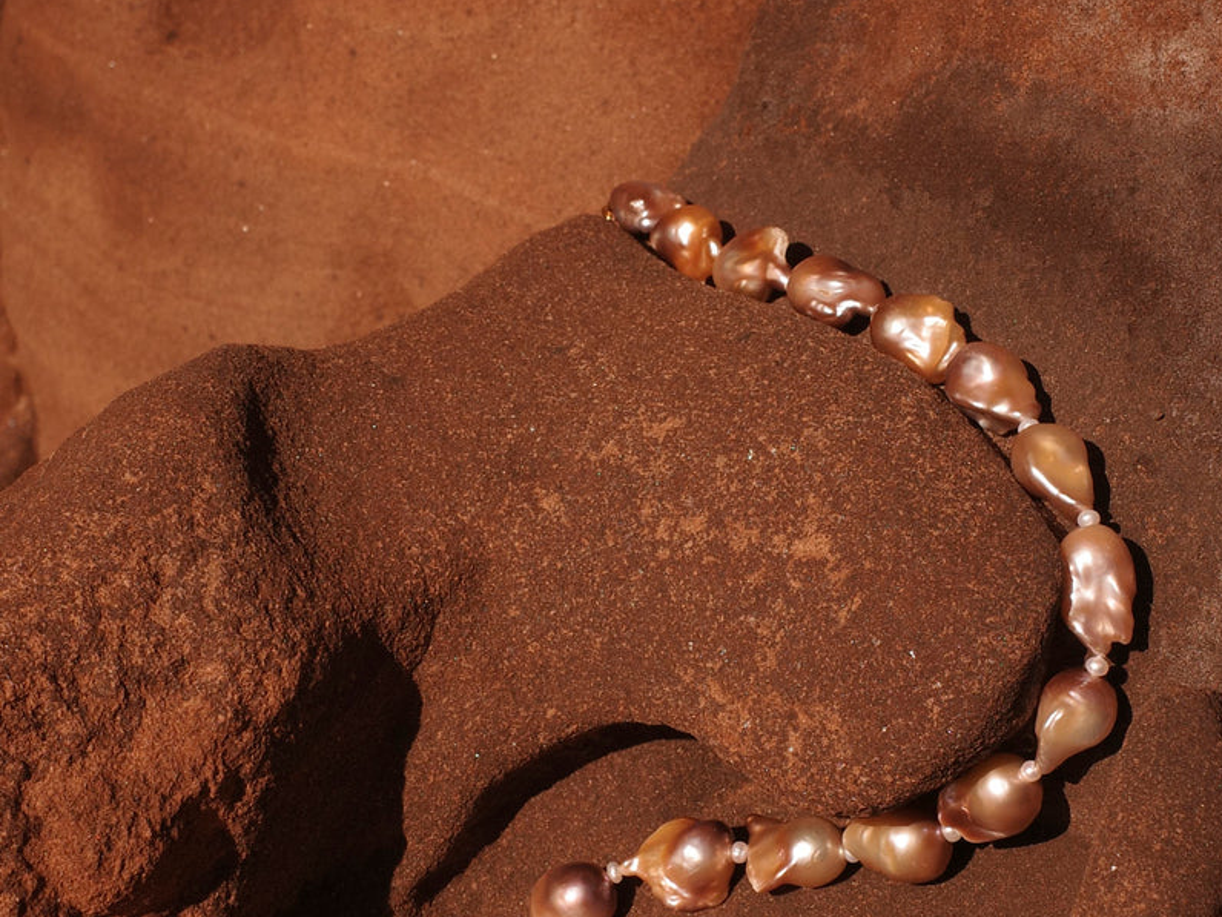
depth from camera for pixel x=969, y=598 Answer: 0.416 meters.
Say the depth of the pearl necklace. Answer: 0.426 meters.
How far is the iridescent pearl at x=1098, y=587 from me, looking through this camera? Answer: 0.428 meters.
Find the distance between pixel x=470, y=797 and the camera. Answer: 0.445 meters.
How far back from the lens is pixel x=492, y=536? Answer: 0.442 meters.
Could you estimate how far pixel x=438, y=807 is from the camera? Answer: 0.445 meters.
